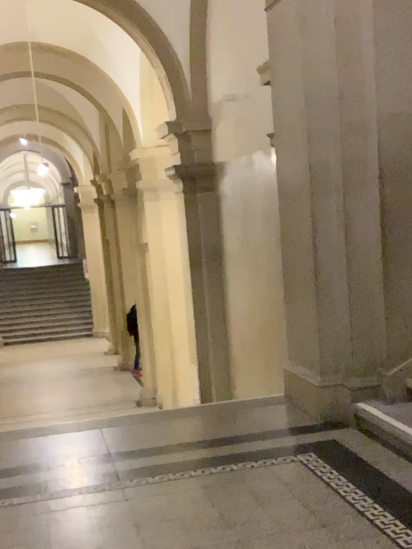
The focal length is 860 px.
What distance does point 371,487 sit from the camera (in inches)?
166

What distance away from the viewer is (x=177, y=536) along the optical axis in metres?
3.78

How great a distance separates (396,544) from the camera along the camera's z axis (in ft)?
11.4

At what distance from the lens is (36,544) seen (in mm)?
3833

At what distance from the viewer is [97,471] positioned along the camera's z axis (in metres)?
4.84

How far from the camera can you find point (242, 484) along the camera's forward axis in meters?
4.44
